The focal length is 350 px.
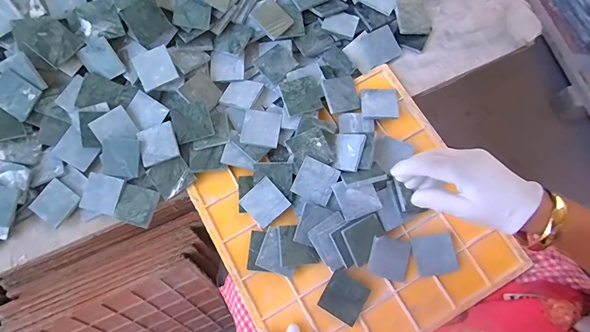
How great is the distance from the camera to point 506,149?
3.242 ft

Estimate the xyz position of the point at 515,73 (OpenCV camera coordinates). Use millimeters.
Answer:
(642, -270, 1027)

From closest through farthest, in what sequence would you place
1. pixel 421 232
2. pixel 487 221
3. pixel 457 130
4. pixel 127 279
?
pixel 487 221, pixel 421 232, pixel 127 279, pixel 457 130

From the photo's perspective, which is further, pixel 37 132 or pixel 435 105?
pixel 435 105

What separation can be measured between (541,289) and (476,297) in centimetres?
7.2

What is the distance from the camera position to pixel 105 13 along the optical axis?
0.465 meters

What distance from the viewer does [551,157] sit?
942 millimetres

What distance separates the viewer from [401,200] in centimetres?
42.9

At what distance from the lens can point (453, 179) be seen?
335mm

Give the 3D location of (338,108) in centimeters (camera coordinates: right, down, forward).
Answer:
(5.9, -7.8, 47.8)

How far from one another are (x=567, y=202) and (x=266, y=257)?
1.036 ft

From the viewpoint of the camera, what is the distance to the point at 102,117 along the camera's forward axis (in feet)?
1.526

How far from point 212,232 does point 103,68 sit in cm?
26.8

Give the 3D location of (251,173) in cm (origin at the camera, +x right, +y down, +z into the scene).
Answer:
(-5.7, 1.0, 46.3)

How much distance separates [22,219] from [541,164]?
1136 millimetres

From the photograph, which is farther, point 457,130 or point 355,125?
point 457,130

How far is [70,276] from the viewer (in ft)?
1.944

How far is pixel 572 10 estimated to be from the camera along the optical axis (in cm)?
95.0

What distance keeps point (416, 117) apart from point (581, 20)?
2.646 feet

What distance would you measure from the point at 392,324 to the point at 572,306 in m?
0.185

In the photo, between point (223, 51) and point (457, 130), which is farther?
point (457, 130)

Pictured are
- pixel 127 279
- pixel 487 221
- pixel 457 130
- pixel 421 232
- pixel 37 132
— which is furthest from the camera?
pixel 457 130

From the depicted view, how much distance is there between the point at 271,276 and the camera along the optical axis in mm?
444
